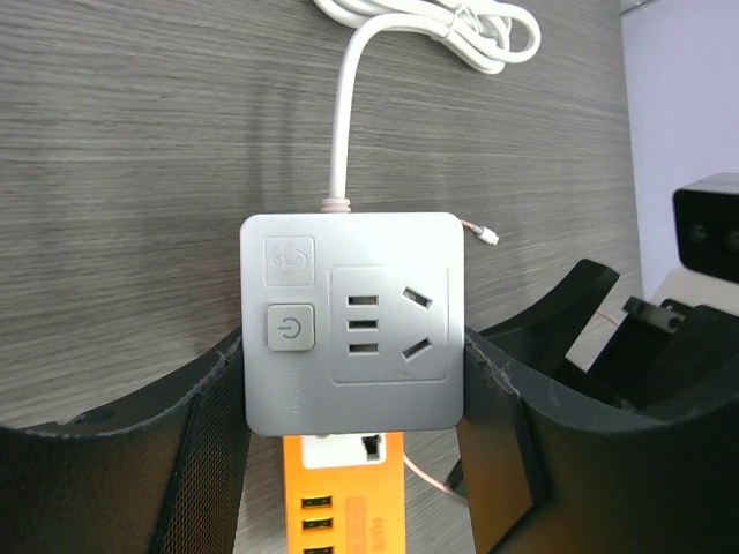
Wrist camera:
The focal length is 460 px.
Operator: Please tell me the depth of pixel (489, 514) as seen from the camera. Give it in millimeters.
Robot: The camera is 107 millimeters from pixel (489, 514).
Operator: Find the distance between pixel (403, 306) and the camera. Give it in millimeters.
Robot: It's about 117 millimeters away.
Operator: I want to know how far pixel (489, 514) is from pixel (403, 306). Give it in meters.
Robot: That's roughly 0.054 meters.
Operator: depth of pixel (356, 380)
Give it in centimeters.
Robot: That's 11.7 centimeters.
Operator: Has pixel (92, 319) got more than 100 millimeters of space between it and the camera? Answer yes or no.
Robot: yes
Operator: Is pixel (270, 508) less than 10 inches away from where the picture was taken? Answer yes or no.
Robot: yes
